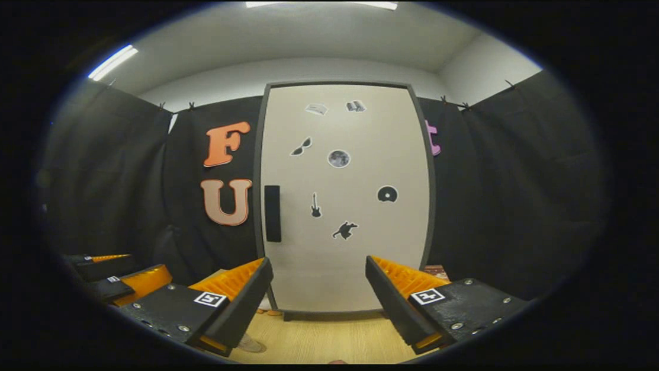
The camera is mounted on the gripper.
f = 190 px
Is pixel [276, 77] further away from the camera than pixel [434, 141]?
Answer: yep
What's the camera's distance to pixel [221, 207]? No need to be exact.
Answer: approximately 35 inches
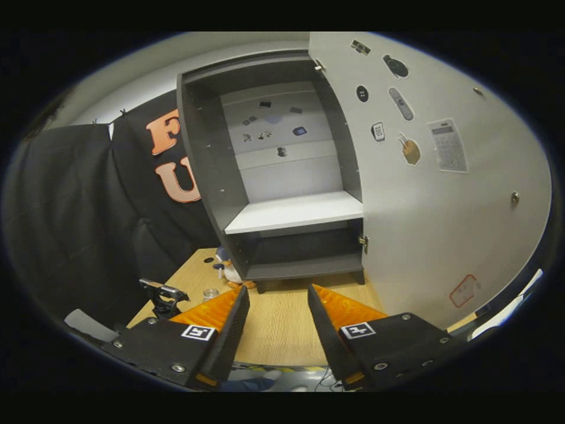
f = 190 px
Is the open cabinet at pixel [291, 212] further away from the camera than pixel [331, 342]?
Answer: yep
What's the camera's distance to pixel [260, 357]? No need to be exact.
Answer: approximately 13 inches
